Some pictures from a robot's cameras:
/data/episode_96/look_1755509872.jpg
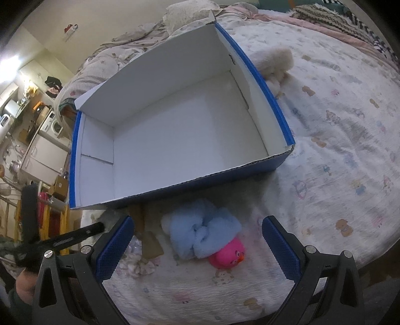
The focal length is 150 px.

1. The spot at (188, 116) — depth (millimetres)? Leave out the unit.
276
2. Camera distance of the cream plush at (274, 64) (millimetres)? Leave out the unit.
206
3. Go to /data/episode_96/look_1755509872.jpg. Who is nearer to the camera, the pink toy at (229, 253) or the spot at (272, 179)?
pink toy at (229, 253)
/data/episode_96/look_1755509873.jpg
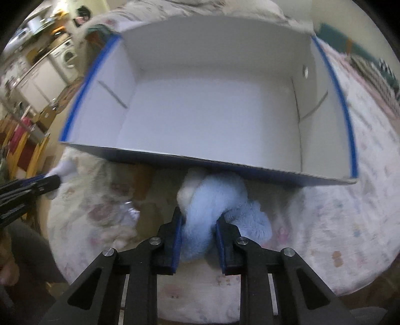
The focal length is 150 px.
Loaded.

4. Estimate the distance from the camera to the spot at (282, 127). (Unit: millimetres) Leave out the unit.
222
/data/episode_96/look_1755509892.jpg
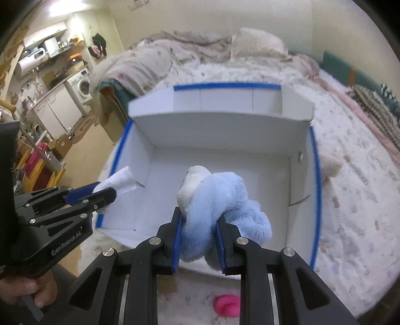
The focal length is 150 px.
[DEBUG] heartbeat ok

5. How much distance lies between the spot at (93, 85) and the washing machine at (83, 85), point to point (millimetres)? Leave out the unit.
2290
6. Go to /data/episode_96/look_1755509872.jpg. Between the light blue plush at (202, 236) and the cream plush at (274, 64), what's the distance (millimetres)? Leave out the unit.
308
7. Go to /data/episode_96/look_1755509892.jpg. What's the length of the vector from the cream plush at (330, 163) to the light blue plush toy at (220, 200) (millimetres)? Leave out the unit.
298
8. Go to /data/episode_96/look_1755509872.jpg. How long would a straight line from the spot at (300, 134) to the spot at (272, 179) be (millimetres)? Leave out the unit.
94
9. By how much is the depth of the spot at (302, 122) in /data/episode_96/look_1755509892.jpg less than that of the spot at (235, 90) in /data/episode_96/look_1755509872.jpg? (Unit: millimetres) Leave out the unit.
49
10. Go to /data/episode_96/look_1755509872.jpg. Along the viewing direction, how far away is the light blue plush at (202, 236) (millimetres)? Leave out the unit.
162
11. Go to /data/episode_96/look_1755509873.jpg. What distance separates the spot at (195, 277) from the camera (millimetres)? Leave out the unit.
161
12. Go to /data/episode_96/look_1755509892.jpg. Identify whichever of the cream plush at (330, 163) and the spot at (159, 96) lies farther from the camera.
spot at (159, 96)
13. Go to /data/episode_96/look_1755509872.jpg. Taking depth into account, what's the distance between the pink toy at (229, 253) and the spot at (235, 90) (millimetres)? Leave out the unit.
264
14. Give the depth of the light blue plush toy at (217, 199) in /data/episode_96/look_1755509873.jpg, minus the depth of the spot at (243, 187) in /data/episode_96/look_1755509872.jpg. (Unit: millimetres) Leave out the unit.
-97
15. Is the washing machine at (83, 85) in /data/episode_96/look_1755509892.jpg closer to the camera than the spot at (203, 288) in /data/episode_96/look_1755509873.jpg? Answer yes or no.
no
